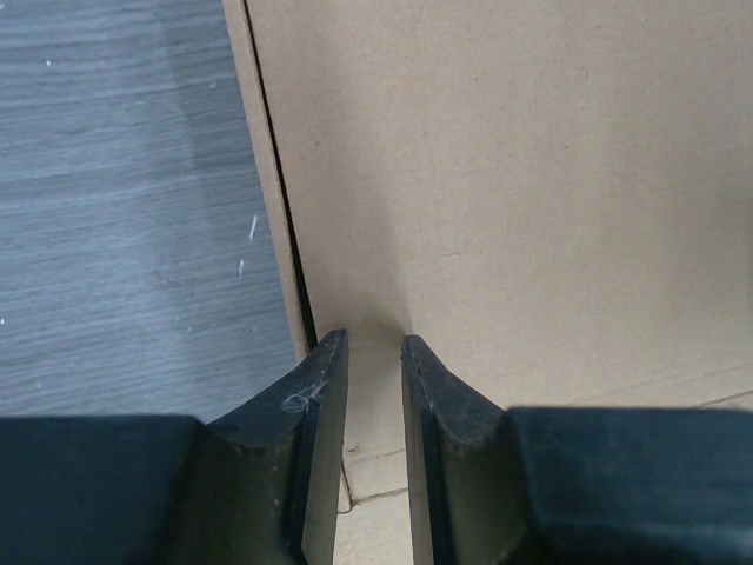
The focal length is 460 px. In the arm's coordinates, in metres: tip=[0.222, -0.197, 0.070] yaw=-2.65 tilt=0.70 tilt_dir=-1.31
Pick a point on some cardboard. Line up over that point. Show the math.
Cardboard: at (515, 183)
Spot straight below the gripper: (356, 313)
Error right in the picture ~ 0.064 m
Error up in the picture ~ 0.051 m
Picture right, in the arm's axes = (cos(yaw), sin(yaw)) = (cos(-2.65), sin(-2.65)) = (-0.882, -0.472)
Picture up, in the arm's axes = (-sin(yaw), cos(yaw)) = (0.472, -0.882)
Move = error right * picture right + error up * picture up = 0.064 * (-0.882, -0.472) + 0.051 * (0.472, -0.882) = (-0.032, -0.075) m
New position = tip + move = (0.222, -0.197) + (-0.032, -0.075) = (0.190, -0.272) m
Distance to move = sqrt((-0.032)**2 + (-0.075)**2) = 0.082 m
Lined up already (within 0.02 m)? 0.082 >= 0.02, so no
